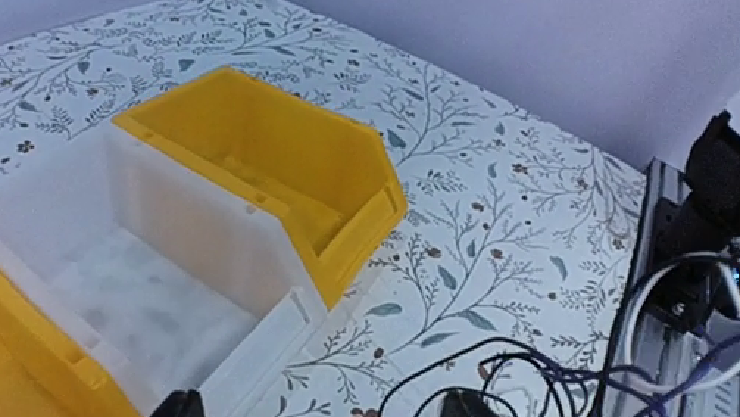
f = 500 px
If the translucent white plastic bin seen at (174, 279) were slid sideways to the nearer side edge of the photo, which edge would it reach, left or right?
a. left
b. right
a
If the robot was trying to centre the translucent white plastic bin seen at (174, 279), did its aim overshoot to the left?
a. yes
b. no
b
